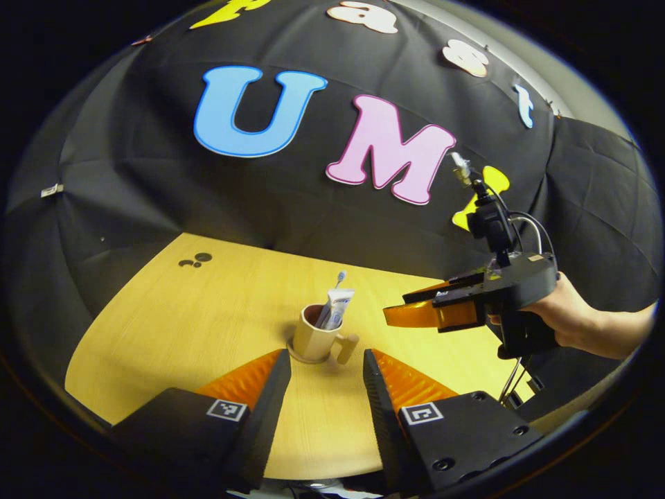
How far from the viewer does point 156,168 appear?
45.2 cm

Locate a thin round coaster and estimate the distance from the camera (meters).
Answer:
(298, 357), 0.366 meters

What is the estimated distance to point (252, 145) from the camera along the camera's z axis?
493mm

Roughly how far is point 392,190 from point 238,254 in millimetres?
526

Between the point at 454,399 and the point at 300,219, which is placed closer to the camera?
the point at 454,399

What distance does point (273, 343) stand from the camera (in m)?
0.38

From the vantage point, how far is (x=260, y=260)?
0.65 metres

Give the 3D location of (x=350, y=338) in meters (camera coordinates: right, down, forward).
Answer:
(0.030, 0.170, 0.346)

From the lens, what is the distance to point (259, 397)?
8.0 cm

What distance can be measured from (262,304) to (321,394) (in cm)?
26.7

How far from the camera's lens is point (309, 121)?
0.49 meters

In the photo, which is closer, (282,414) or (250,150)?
(282,414)

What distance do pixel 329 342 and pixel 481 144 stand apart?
82.3 centimetres

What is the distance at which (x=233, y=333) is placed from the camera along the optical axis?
0.37 m

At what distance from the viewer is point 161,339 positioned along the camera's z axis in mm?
282

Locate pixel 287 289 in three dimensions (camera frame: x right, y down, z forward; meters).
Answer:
(-0.118, 0.118, 0.565)

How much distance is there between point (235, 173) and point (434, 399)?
2.132 ft
